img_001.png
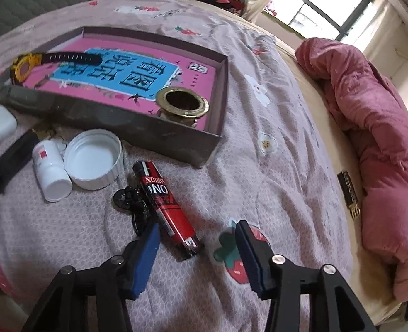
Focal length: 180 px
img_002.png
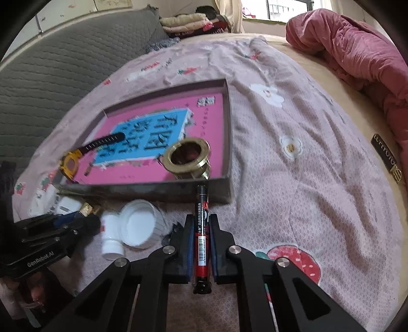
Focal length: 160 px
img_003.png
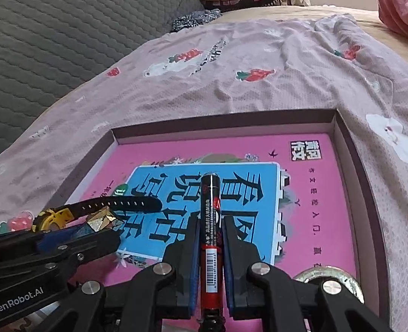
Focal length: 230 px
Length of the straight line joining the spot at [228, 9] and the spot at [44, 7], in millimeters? 1377 mm.
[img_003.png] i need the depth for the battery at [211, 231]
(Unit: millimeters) 108 mm.
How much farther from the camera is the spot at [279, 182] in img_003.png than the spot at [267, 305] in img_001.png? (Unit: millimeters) 86 mm.
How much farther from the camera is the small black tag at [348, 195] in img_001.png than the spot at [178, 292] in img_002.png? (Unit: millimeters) 155 mm.
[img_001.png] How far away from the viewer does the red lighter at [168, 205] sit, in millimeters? 122 mm.
